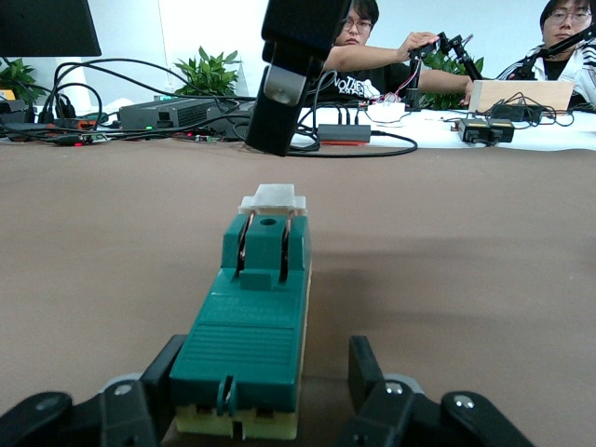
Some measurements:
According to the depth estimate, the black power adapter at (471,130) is 68.3 centimeters from the camera.
